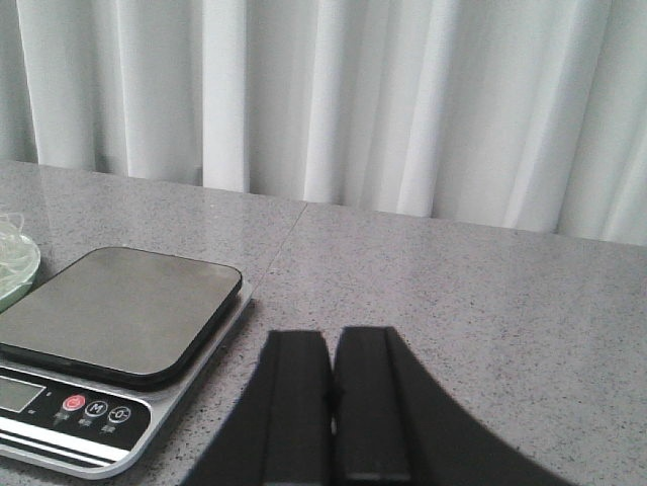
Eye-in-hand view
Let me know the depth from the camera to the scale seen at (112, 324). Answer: 34 centimetres
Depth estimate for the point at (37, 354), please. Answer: 31 centimetres
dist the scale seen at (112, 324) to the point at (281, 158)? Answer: 41 centimetres
